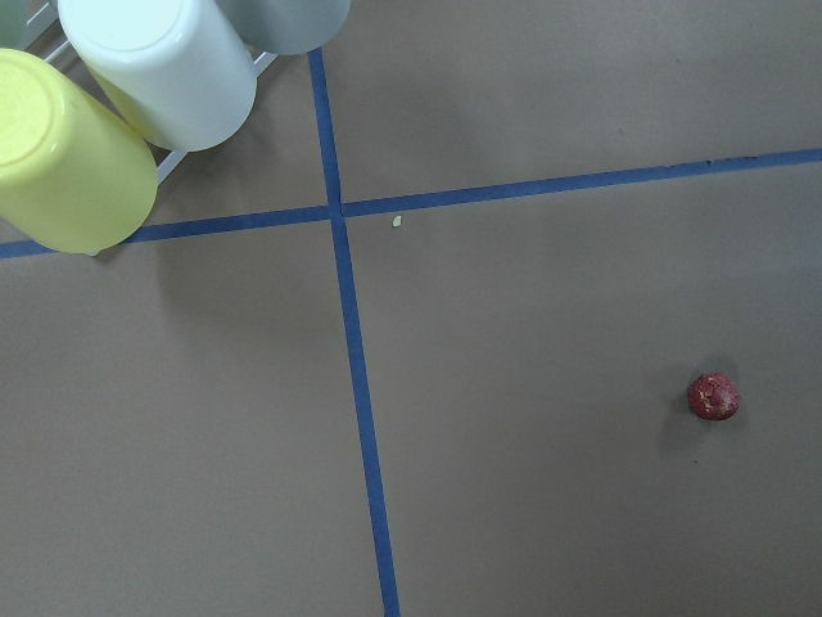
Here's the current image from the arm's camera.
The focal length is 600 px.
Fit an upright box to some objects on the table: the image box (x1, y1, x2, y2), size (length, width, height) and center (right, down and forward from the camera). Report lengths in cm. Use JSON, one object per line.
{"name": "small red ball", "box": [687, 373, 740, 420], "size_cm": [2.9, 2.5, 2.8], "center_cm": [19.3, 5.7, 38.9]}

